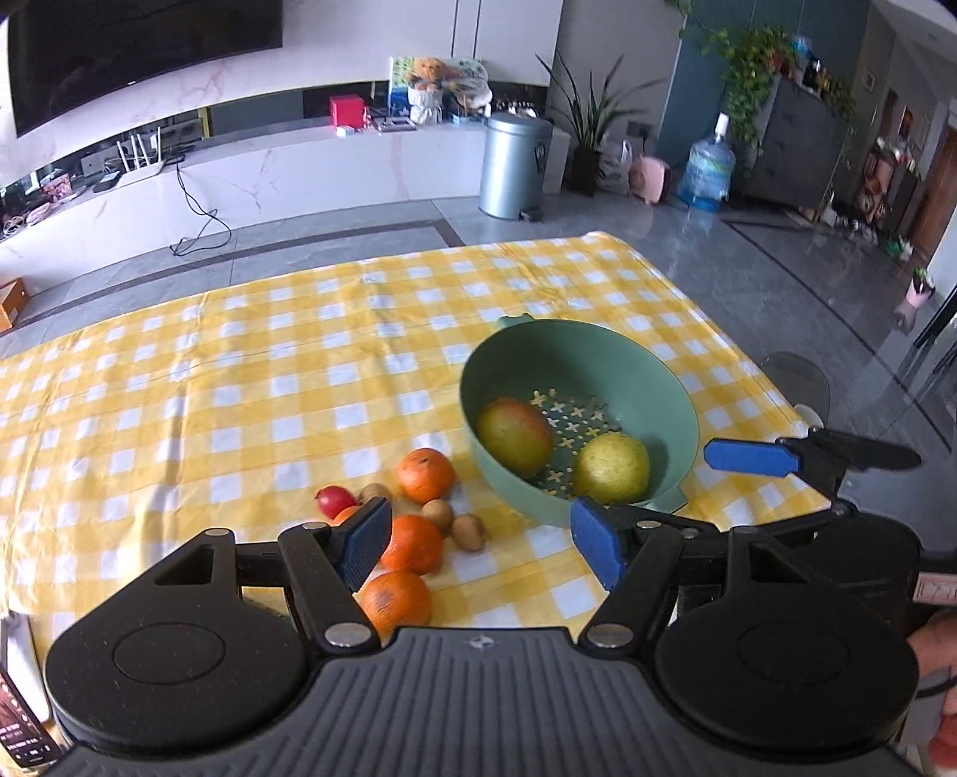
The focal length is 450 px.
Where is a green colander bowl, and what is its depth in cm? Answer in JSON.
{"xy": [599, 359], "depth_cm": 41.7}
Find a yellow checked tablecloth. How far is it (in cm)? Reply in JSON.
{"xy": [240, 371], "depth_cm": 42.9}
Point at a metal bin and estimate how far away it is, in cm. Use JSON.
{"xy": [515, 165], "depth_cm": 148.9}
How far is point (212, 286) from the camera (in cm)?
121.9
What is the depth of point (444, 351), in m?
0.48
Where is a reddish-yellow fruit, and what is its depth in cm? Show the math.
Location: (515, 437)
Edge pixels: (488, 404), (547, 467)
Size in pixels = √((547 − 488)² + (467 − 404)²) = 86 px
Physical size ≈ 7.0 cm
Depth = focal length × physical size ÷ size in pixels = 450 × 7.0 ÷ 86 = 36.6 cm
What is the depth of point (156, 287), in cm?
119.8
